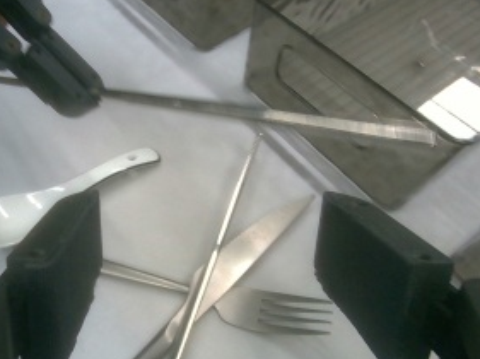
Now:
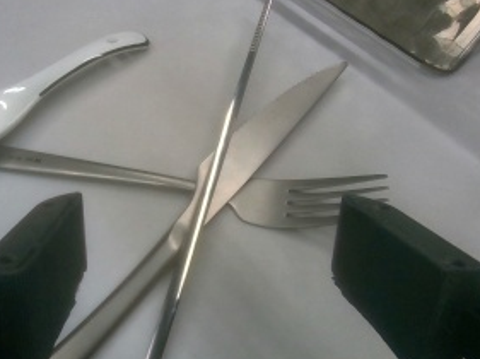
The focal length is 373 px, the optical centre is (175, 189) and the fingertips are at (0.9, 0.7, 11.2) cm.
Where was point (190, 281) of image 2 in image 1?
out of view
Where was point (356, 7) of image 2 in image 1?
[325, 146]
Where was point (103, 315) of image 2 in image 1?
out of view
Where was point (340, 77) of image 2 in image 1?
[309, 206]
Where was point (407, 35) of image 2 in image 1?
[362, 176]
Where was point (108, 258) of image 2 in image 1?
[116, 343]
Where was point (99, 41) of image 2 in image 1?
[122, 157]
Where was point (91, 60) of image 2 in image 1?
[115, 175]
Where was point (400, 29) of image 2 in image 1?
[357, 171]
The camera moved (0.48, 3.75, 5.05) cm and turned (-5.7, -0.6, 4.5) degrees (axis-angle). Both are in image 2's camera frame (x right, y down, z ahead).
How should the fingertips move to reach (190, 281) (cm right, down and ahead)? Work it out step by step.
Match in image 1: out of view, so can't triangulate
Depth by eye ≈ 15.8 cm
Right of the camera = (x - centre x) * depth / focal length = (190 - 175) * 15.8 / 373 = 0.6 cm
Down from the camera = (y - centre y) * depth / focal length = (281 - 189) * 15.8 / 373 = 3.9 cm
From the fingertips = (right, down, depth) - fingertips = (0.6, 3.9, 15.8) - (0.9, 0.7, 11.2) = (-0.3, 3.2, 4.6) cm
Is that point where the fingertips would close? no
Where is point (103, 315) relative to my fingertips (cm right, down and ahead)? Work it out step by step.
Match in image 1: out of view, so can't triangulate
Depth by eye ≈ 15.2 cm
Right of the camera = (x - centre x) * depth / focal length = (103 - 175) * 15.2 / 373 = -2.9 cm
Down from the camera = (y - centre y) * depth / focal length = (315 - 189) * 15.2 / 373 = 5.1 cm
From the fingertips = (right, down, depth) - fingertips = (-2.9, 5.1, 15.2) - (0.9, 0.7, 11.2) = (-3.8, 4.4, 4.0) cm
Is that point where the fingertips would close? no
